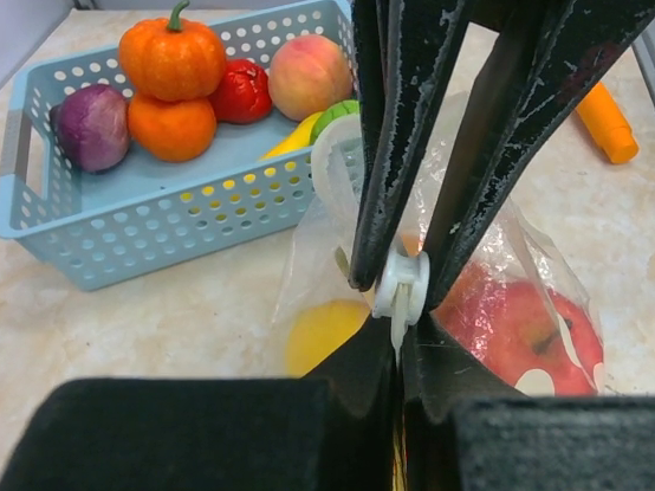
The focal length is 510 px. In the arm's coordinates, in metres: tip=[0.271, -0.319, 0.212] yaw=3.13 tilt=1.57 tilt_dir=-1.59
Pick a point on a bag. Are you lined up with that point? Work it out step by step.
Bag: pixel (517, 314)
Going straight down, the gripper lands at: (401, 298)
Error right in the picture ≈ 0.046 m
Error up in the picture ≈ 0.037 m (measured parallel to the ground, though from here the point appears below the landing spot)
Picture right, in the arm's axes = (cos(yaw), sin(yaw)) = (cos(3.13), sin(3.13)) = (-1.000, 0.012)
Picture up, in the arm's axes = (-sin(yaw), cos(yaw)) = (-0.012, -1.000)
Move = error right × picture right + error up × picture up = 0.046 × (-1.000, 0.012) + 0.037 × (-0.012, -1.000) = (-0.046, -0.036) m
Target = tip + move = (0.271, -0.319) + (-0.046, -0.036) = (0.225, -0.355) m
Length of the move = √((-0.046)² + (-0.036)²) = 0.058 m
Lined up (within 0.02 m)? 0.058 ≥ 0.02, so no
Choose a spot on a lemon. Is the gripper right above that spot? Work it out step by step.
Lemon: pixel (332, 323)
Going straight down, the gripper lands at: (401, 298)
Error right in the picture ≈ -0.044 m
Error up in the picture ≈ 0.052 m (measured parallel to the ground, though from here the point appears below the landing spot)
Picture right, in the arm's axes = (cos(yaw), sin(yaw)) = (cos(3.13), sin(3.13)) = (-1.000, 0.012)
Picture up, in the arm's axes = (-sin(yaw), cos(yaw)) = (-0.012, -1.000)
Move = error right × picture right + error up × picture up = -0.044 × (-1.000, 0.012) + 0.052 × (-0.012, -1.000) = (0.043, -0.053) m
Target = tip + move = (0.271, -0.319) + (0.043, -0.053) = (0.314, -0.372) m
Length of the move = √(0.043² + (-0.053)²) = 0.068 m
Lined up (within 0.02 m)? 0.068 ≥ 0.02, so no
